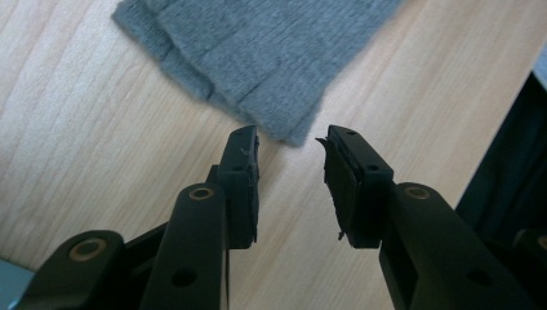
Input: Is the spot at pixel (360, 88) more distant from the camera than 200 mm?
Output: no
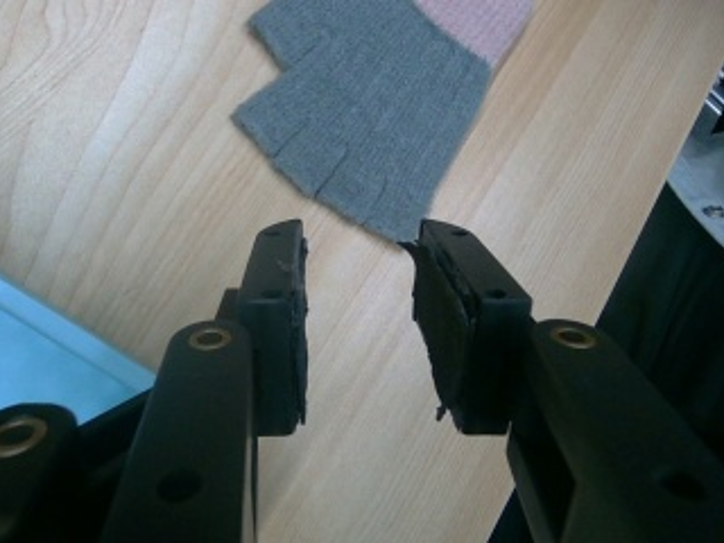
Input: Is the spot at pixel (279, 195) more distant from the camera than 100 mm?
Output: yes
